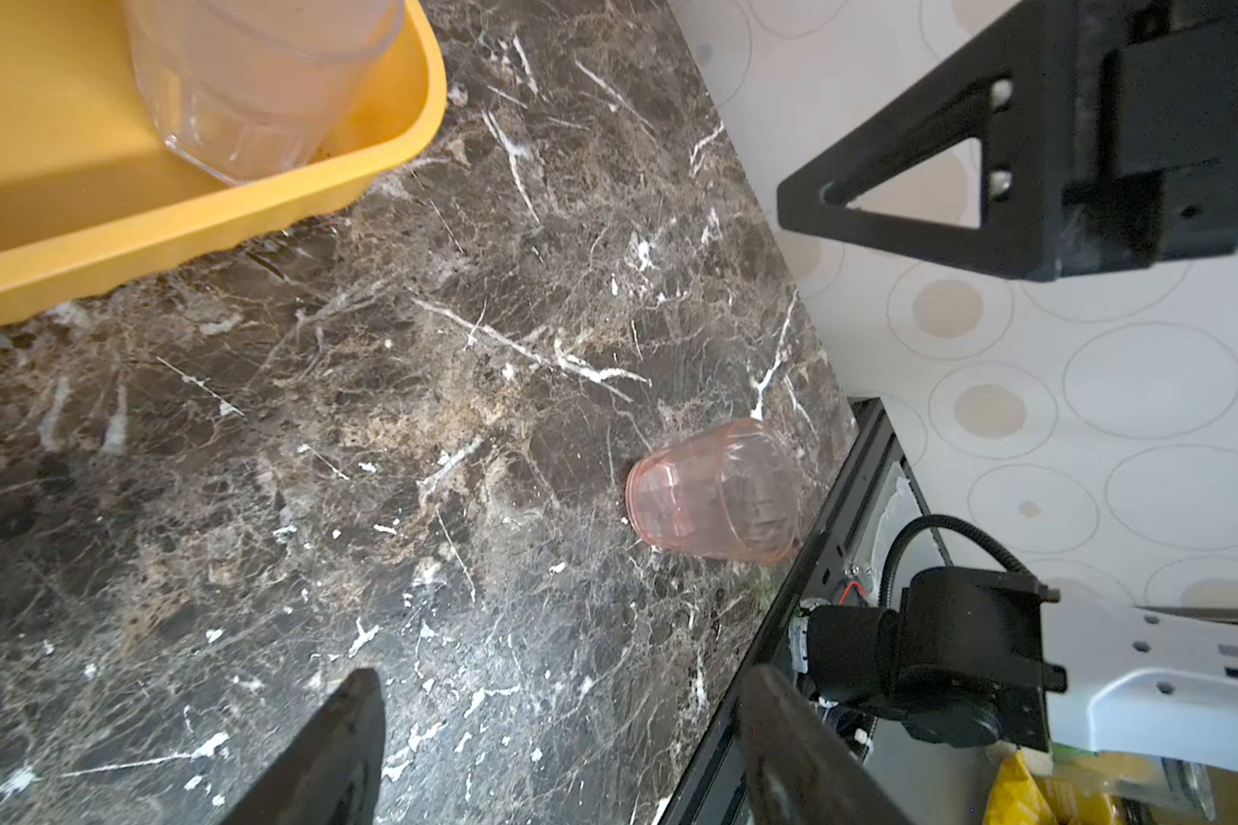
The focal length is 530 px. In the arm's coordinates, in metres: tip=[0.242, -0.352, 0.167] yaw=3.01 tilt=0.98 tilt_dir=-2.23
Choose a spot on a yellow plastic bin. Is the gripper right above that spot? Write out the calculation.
Yellow plastic bin: pixel (6, 193)
Spot straight below the gripper: (318, 645)
Gap right in the image ≈ -0.122 m
Gap up in the image ≈ 0.138 m
Image right, in the arm's axes = (cos(yaw), sin(yaw)) = (cos(3.01), sin(3.01)) = (-0.991, 0.131)
Image up, in the arm's axes = (-sin(yaw), cos(yaw)) = (-0.131, -0.991)
Move = gap right × image right + gap up × image up = -0.122 × (-0.991, 0.131) + 0.138 × (-0.131, -0.991) = (0.103, -0.153) m
Target = tip + move = (0.242, -0.352) + (0.103, -0.153) = (0.345, -0.505) m
Length of the move = √(0.103² + (-0.153)²) = 0.184 m
Lined up (within 0.02 m)? 0.184 ≥ 0.02, so no
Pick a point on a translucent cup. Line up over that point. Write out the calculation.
Translucent cup: pixel (713, 494)
Spot straight below the gripper: (318, 645)
Gap right in the image ≈ 0.167 m
Gap up in the image ≈ 0.063 m
Image right, in the arm's axes = (cos(yaw), sin(yaw)) = (cos(3.01), sin(3.01)) = (-0.991, 0.131)
Image up, in the arm's axes = (-sin(yaw), cos(yaw)) = (-0.131, -0.991)
Move = gap right × image right + gap up × image up = 0.167 × (-0.991, 0.131) + 0.063 × (-0.131, -0.991) = (-0.174, -0.041) m
Target = tip + move = (0.242, -0.352) + (-0.174, -0.041) = (0.068, -0.393) m
Length of the move = √((-0.174)² + (-0.041)²) = 0.179 m
Lined up to begin with (within 0.02 m)? 0.179 ≥ 0.02, so no
